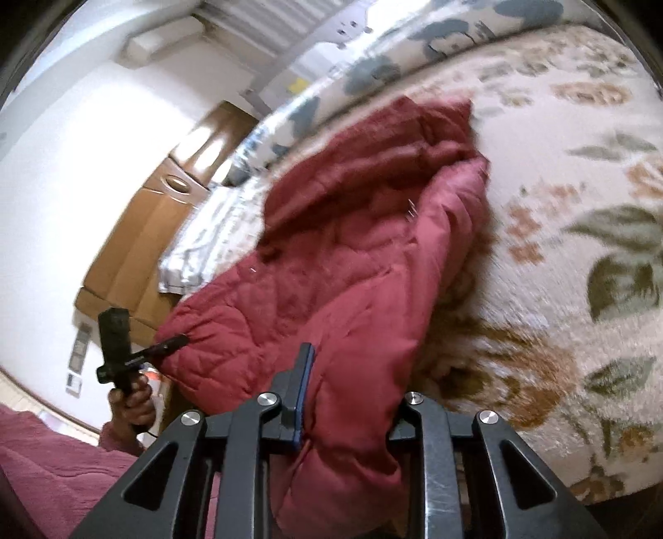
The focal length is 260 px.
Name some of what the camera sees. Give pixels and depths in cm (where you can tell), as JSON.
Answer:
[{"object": "wooden headboard", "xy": [137, 265], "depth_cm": 102.0}, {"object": "striped pillow", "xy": [195, 249], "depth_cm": 109.1}, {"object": "jacket", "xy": [352, 265]}]

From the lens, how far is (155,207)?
111.7 centimetres

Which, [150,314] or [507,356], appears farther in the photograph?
[150,314]

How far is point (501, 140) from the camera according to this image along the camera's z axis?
264 millimetres

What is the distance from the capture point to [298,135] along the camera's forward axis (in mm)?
1004

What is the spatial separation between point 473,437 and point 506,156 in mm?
332

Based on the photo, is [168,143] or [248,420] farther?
[168,143]

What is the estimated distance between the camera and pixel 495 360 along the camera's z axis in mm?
166

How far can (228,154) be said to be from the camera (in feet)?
4.84

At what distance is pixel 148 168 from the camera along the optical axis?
3.687 feet

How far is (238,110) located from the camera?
1573 millimetres

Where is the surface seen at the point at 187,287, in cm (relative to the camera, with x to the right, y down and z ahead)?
(-70.1, 1.0, 106.0)

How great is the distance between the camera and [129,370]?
0.28m

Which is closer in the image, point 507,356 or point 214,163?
point 507,356

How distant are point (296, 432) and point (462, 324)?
18.0 centimetres

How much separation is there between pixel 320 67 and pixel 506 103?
1523mm

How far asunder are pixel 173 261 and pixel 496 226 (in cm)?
129.6

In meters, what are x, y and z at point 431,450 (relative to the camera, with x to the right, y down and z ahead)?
(0.027, 0.046, 0.057)
